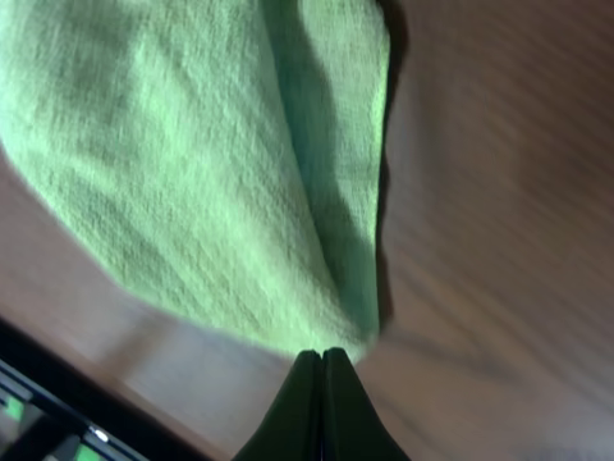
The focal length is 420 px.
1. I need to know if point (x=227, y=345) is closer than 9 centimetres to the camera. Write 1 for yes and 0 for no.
0
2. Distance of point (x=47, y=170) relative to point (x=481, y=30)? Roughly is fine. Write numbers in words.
seventeen centimetres
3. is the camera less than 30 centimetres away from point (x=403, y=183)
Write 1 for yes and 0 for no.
1
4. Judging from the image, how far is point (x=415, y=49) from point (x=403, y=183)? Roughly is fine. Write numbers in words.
five centimetres
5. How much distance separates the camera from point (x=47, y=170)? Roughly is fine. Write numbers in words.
sixteen centimetres
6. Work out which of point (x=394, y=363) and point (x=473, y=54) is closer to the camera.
point (x=473, y=54)
